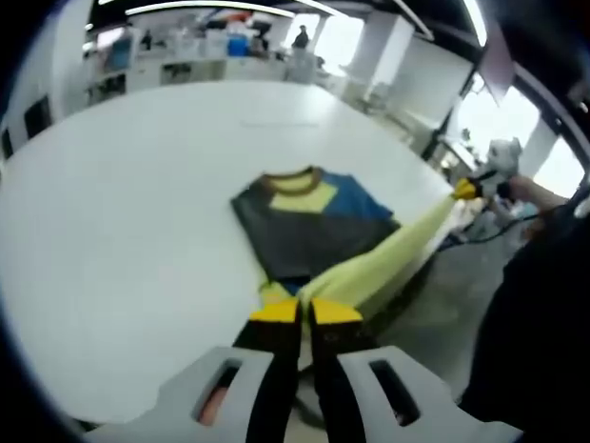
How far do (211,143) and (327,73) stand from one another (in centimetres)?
262.3

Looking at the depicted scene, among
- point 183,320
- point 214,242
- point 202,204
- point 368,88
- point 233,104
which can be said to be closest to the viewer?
point 183,320

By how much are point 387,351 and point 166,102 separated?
908mm

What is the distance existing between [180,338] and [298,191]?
1.088 ft

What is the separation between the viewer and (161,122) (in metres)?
0.474

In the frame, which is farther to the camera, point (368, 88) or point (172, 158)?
point (368, 88)

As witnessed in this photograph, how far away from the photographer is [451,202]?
0.298 meters

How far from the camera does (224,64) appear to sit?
5.591 ft

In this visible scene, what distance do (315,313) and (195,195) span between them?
0.327m

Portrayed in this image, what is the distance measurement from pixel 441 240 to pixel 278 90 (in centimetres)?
99.0

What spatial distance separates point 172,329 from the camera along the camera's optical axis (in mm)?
195

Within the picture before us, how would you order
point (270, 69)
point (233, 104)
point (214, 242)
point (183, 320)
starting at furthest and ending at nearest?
point (270, 69)
point (233, 104)
point (214, 242)
point (183, 320)

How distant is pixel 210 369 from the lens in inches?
1.90

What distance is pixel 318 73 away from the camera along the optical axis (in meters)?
2.141

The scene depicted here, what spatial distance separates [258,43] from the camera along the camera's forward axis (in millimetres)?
2596

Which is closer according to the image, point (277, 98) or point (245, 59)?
point (277, 98)

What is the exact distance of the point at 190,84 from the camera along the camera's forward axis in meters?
0.757

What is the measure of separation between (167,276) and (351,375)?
0.896 feet

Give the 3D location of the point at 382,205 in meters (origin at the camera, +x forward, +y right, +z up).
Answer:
(0.428, 0.196, 0.036)

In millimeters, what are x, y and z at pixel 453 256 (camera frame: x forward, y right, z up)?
(336, 342, -80)

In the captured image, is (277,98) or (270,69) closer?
(277,98)

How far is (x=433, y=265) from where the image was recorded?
361 millimetres

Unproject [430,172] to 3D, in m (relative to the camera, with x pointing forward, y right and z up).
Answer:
(0.727, 0.593, 0.210)
